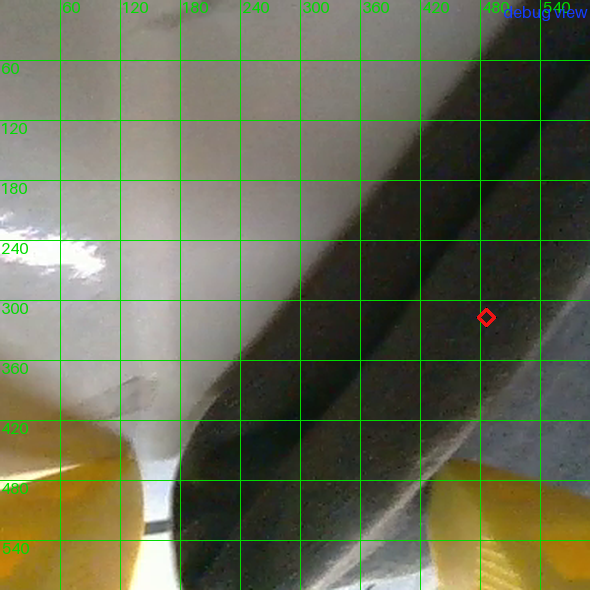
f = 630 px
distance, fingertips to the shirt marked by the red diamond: 0.040 metres
